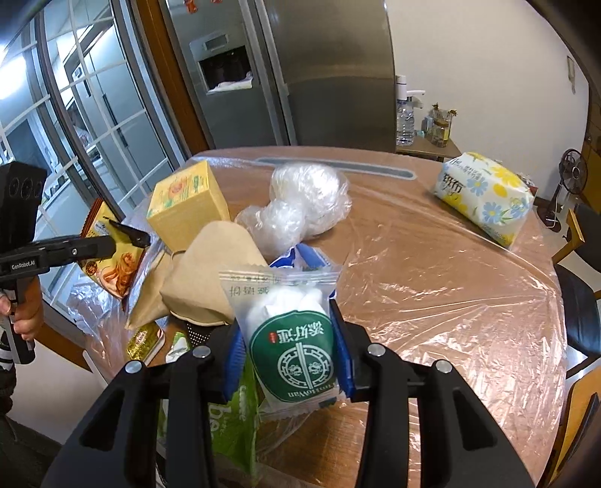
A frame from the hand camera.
How much farther from the camera is the spot at pixel column 225, row 170 than the spot at pixel column 312, row 219? -> Around 0.189 metres deeper.
Distance of the spot at pixel column 329, row 383 from the lens? -> 0.090 metres, roughly.
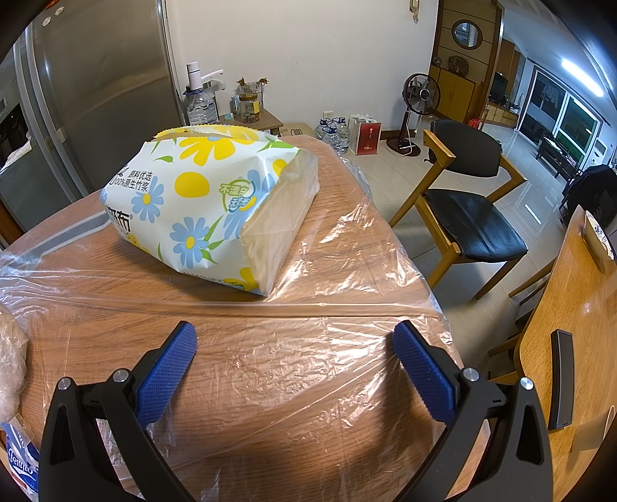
How much farther from the camera is the spot at pixel column 371, row 94 than the spot at pixel column 267, row 394? -> Around 1.442 metres deeper.
Distance of the spot at pixel column 420, row 147 from the lens? -> 1.906 metres, roughly.
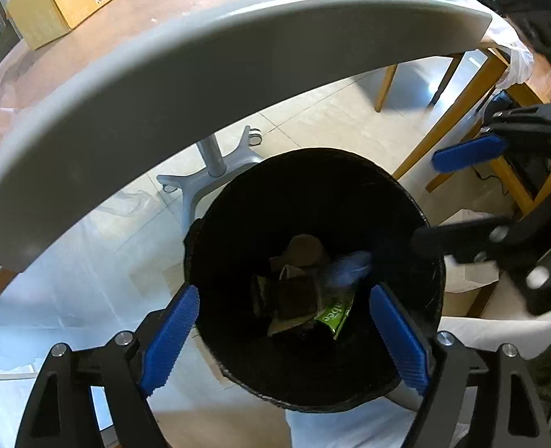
How much farther from the camera is the spot at pixel column 162, row 415 than the spot at pixel column 74, row 247? -> Around 0.230 metres deeper.
Distance of the spot at pixel column 474, row 177 from the lens? -> 1.011 metres, roughly.
